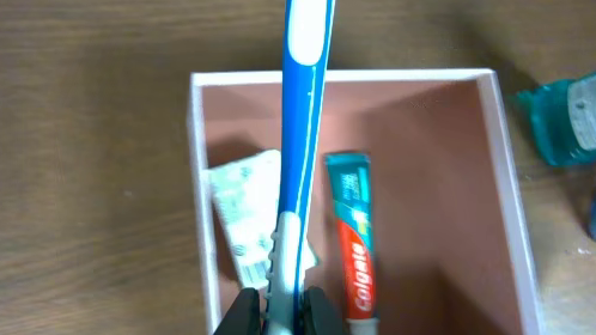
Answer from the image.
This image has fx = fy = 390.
Between the surface at (x=120, y=266) and the surface at (x=452, y=220), the one that comes first in depth is the surface at (x=120, y=266).
The direct distance between the surface at (x=452, y=220) and the surface at (x=52, y=332) works out to 29.1 centimetres.
From the look of it, the surface at (x=247, y=256) is 25.1 centimetres from the camera.
Ranking the surface at (x=492, y=36) and the surface at (x=34, y=230) by depth, the farther comes out as the surface at (x=492, y=36).
Seen from the camera, the surface at (x=354, y=81) lies at a depth of 23.5 centimetres.
The scene depth at the surface at (x=52, y=332) is 24.0 centimetres.
